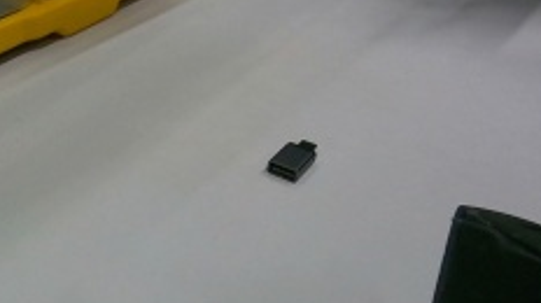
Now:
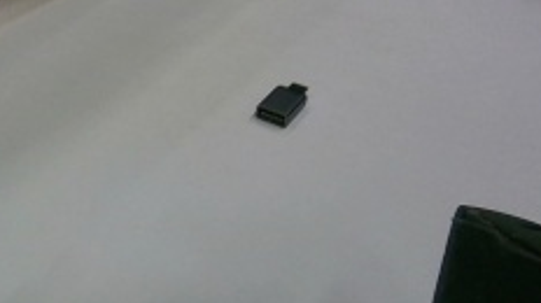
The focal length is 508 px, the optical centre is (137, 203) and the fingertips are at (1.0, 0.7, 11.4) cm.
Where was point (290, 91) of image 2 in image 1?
[300, 148]
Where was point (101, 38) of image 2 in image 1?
[120, 93]
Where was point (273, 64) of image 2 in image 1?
[284, 122]
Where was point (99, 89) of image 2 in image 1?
[116, 142]
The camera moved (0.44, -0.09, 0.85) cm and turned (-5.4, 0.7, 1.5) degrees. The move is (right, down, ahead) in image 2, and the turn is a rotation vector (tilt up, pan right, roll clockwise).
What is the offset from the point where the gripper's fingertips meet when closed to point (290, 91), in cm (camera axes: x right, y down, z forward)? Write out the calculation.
Match in image 1: (300, 148)
Lens distortion: small
Without the rotation = (300, 148) rotated by (5.4, -0.7, -1.5) degrees = (293, 95)
Parallax in y = 95 - 91 = 4 px, too small to triangulate
Estimated depth ≈ 21.9 cm
Right of the camera = (x - centre x) × depth / focal length = (290 - 137) × 21.9 / 508 = 6.6 cm
Down from the camera = (y - centre y) × depth / focal length = (91 - 203) × 21.9 / 508 = -4.8 cm
Offset = (right, down, depth) - fingertips = (6.6, -4.8, 21.9) - (1.0, 0.7, 11.4) = (5.6, -5.5, 10.5) cm
If I closed now, would that point be between the fingertips? no
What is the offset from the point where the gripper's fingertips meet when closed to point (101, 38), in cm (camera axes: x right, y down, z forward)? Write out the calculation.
Match in image 1: (120, 93)
Lens distortion: small
Without the rotation = (120, 93) rotated by (5.4, -0.7, -1.5) degrees = (110, 42)
Parallax in x = 110 - 101 = 9 px, too small to triangulate
Estimated depth ≈ 27.4 cm
Right of the camera = (x - centre x) × depth / focal length = (101 - 137) × 27.4 / 508 = -1.9 cm
Down from the camera = (y - centre y) × depth / focal length = (38 - 203) × 27.4 / 508 = -8.9 cm
Offset = (right, down, depth) - fingertips = (-1.9, -8.9, 27.4) - (1.0, 0.7, 11.4) = (-2.9, -9.6, 16.0) cm
If I closed now, would that point be between the fingertips? no
